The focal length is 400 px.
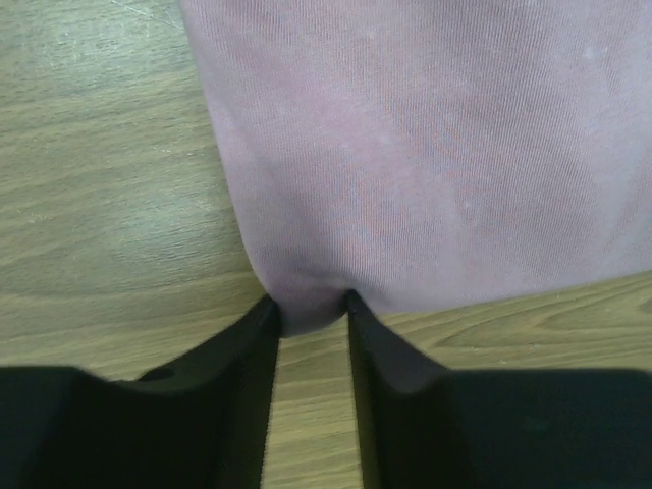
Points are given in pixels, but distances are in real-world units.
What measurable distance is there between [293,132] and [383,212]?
39 millimetres

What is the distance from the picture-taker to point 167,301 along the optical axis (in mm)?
149

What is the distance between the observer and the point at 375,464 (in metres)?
0.06

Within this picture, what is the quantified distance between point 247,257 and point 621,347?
0.17 metres

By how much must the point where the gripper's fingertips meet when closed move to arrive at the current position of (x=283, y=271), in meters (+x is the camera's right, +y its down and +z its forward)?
(-0.009, -0.011, -0.011)

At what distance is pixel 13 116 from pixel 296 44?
3.37 inches

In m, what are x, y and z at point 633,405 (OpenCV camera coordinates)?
(0.024, 0.012, 0.031)

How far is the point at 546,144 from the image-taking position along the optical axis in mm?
124

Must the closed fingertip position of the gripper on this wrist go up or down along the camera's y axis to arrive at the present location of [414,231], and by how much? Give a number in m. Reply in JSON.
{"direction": "up", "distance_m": 0.025}

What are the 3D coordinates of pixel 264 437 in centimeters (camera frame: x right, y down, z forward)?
(-1.7, 5.0, 10.5)

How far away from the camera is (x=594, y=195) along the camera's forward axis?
0.431 ft

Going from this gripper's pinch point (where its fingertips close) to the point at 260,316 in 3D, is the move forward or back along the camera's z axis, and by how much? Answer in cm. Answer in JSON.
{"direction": "back", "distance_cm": 3.4}

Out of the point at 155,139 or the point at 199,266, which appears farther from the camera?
the point at 199,266

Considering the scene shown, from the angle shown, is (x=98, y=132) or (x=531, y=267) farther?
(x=531, y=267)

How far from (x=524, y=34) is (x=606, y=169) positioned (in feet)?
0.17

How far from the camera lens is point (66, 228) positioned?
133mm

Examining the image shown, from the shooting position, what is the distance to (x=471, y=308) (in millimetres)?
163

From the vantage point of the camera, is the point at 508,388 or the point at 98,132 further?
the point at 98,132

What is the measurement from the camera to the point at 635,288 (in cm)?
16.6

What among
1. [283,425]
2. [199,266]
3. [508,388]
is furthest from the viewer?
[283,425]

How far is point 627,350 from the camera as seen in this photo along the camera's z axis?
18.3 cm

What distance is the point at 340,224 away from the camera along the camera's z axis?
13.2 centimetres

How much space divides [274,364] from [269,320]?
0.052ft

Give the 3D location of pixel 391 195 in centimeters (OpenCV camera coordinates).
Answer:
(2.0, -1.8, 13.0)

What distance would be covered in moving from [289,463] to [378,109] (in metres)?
0.17

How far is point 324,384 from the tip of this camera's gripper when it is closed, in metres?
0.05

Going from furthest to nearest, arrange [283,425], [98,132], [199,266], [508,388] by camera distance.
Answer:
[283,425] > [199,266] > [98,132] > [508,388]
